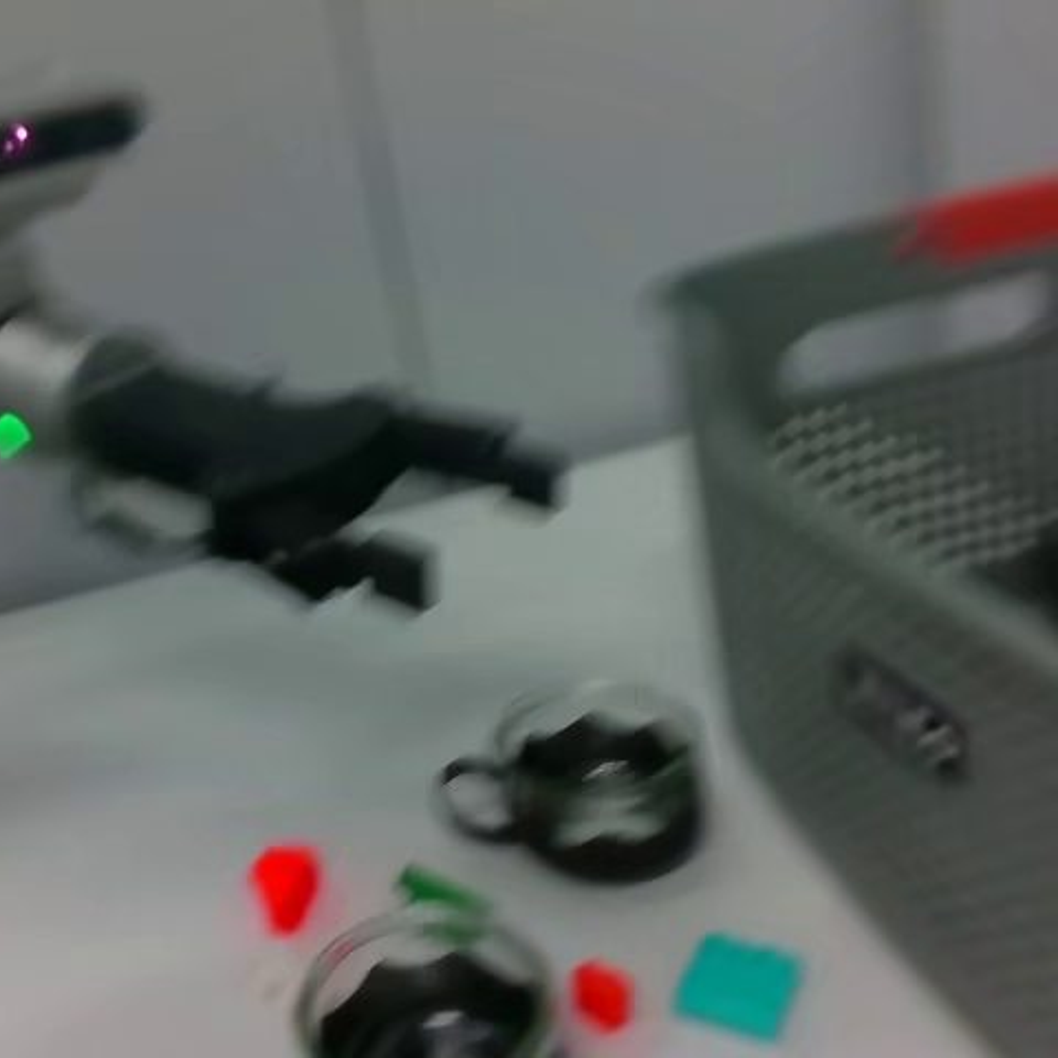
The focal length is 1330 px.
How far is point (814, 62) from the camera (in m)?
0.788
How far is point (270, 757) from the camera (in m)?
0.597
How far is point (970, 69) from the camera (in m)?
0.703
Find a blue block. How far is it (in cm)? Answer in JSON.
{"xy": [737, 986], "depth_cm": 41.9}
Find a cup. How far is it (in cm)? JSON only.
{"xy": [589, 776], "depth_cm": 50.1}
